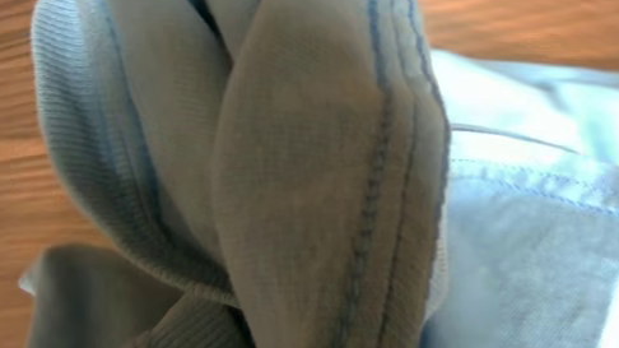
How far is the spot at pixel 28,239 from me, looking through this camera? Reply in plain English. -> 23.2cm, roughly.
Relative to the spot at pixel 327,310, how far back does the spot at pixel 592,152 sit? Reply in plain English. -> by 14.6cm
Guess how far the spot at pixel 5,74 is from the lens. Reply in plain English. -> That's 20.7cm.
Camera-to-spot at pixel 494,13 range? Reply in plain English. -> About 20.4cm from the camera.
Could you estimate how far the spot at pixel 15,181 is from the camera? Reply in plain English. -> The camera is 22.2cm from the spot at pixel 15,181.
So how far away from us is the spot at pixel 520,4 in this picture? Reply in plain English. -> Estimated at 20.3cm.
